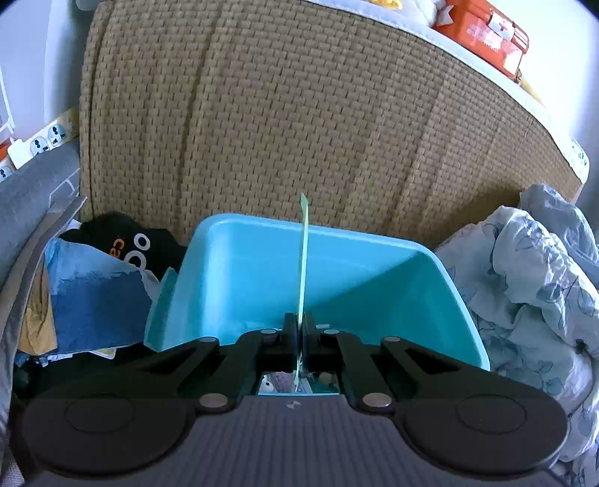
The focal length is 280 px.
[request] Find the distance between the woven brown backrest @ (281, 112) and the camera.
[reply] approx. 33.8 centimeters
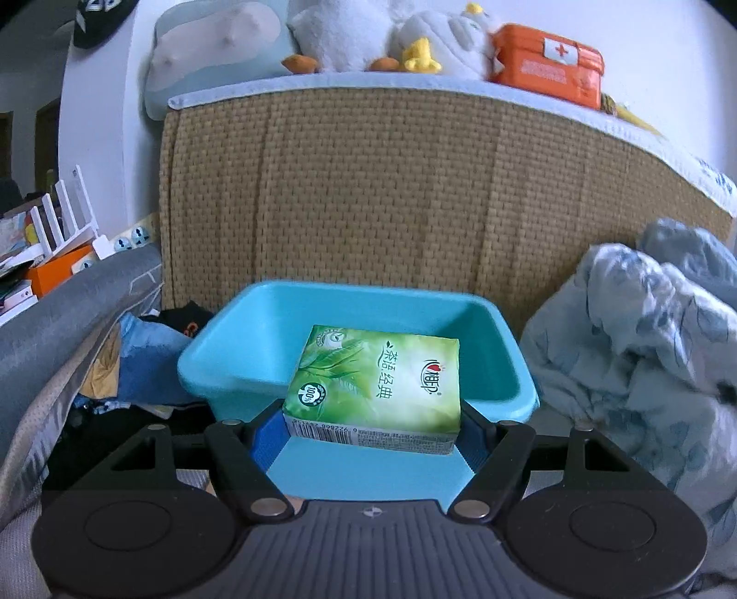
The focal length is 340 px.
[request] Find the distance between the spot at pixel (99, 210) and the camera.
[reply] approx. 48.7 centimeters
